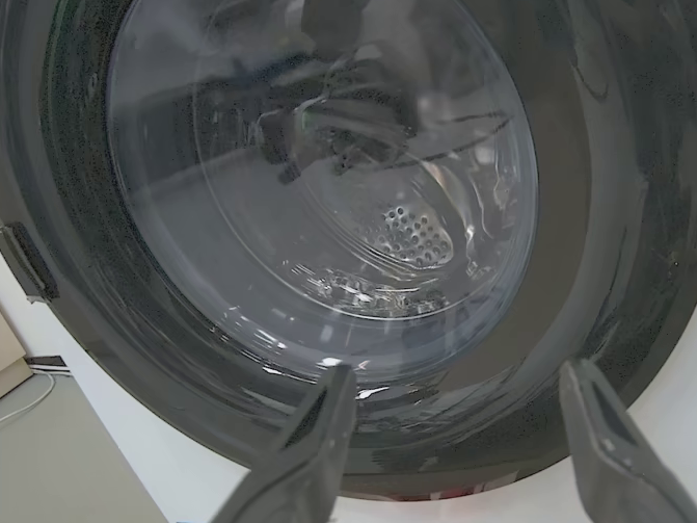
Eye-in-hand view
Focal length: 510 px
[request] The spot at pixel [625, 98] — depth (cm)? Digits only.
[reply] 24.1
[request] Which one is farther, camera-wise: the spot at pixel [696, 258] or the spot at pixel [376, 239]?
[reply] spot at pixel [376, 239]
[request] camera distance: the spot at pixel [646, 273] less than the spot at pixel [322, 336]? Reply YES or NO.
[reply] YES
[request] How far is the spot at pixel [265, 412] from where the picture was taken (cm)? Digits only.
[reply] 41.9
